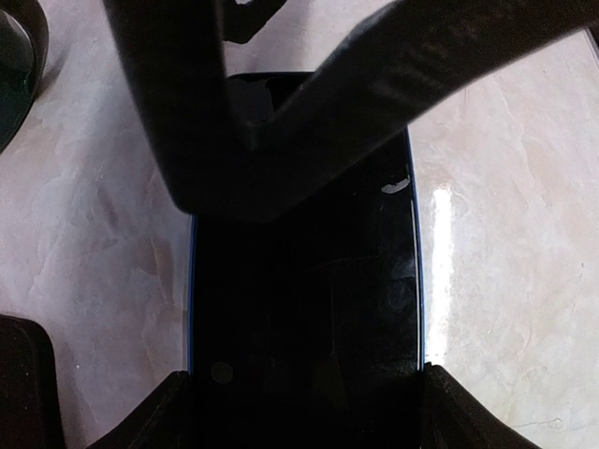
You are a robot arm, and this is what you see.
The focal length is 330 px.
please estimate depth for the surface at (499, 237)
Answer in inches. Answer in a sentence.
Answer:
I'd say 4.1 inches.
Is the separation between the surface at (490, 117) and the camera under 7 inches?
Answer:
Yep.
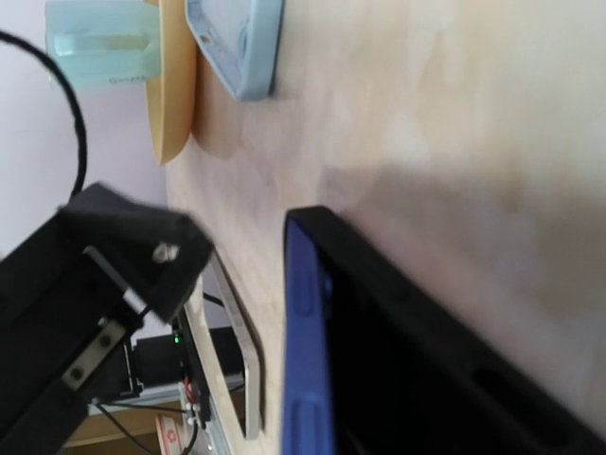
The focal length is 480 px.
please estimate depth for the surface at (506, 207)
Answer in inches. Answer in a sentence.
Answer:
I'd say 3.2 inches.
Is the separation between the surface at (472, 72) and the camera under 2 inches?
Answer:
Nope.
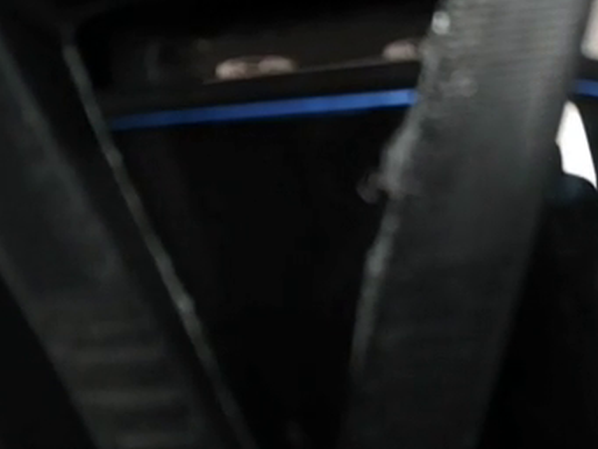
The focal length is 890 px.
please estimate depth for the surface at (148, 141)
Answer in inches. Answer in a sentence.
Answer:
I'd say 3.1 inches.
Is the separation between the surface at (56, 137) and the camera under 1.9 inches?
Answer:
Nope.
